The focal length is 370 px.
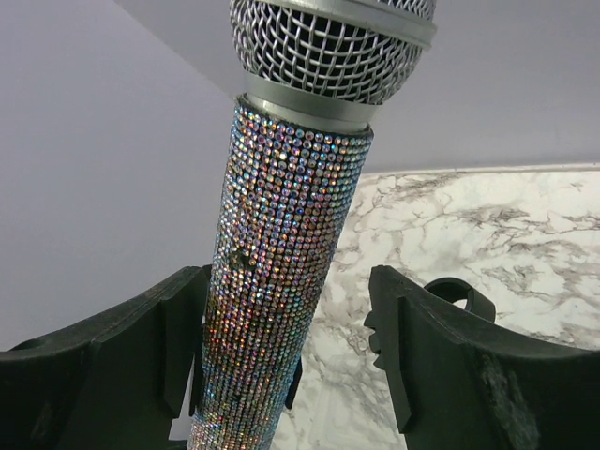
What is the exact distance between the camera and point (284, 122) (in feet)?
0.299

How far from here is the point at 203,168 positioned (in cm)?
72.0

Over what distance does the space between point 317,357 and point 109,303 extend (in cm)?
37.1

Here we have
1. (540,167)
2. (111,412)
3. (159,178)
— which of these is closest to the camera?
(111,412)

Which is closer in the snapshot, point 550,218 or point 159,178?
point 550,218

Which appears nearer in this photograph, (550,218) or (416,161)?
(550,218)

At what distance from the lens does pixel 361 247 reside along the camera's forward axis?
691 millimetres

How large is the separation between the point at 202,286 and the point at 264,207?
6.0 centimetres

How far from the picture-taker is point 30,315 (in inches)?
22.04

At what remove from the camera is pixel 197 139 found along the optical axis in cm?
70.8

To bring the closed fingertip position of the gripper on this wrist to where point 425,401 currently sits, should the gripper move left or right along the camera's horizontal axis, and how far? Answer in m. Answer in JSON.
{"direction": "right", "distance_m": 0.036}

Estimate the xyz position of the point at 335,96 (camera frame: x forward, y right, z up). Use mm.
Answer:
(89, 8, 32)

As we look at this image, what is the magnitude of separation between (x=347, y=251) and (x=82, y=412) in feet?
2.154

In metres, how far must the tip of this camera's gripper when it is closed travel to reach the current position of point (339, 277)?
0.551

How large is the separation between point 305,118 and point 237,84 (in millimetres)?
666

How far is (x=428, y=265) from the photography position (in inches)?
22.71

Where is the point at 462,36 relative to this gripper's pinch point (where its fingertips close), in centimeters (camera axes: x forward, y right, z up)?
(25.9, 18.6, 23.4)

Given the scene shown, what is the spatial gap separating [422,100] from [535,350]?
0.524 meters

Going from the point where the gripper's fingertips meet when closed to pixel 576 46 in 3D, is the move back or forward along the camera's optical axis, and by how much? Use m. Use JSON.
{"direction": "forward", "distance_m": 0.216}

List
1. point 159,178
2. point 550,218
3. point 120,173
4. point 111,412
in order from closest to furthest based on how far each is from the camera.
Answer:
point 111,412 → point 550,218 → point 120,173 → point 159,178

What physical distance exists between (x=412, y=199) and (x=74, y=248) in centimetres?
57.9

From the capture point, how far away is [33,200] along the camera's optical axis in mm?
552

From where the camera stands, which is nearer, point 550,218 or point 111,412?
point 111,412

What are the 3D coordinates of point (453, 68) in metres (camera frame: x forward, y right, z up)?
(0.455, 0.188, 0.197)

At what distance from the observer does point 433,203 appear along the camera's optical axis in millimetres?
629

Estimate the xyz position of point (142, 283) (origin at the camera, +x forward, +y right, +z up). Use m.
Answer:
(0.661, -0.290, -0.102)

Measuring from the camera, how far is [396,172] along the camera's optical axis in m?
0.729
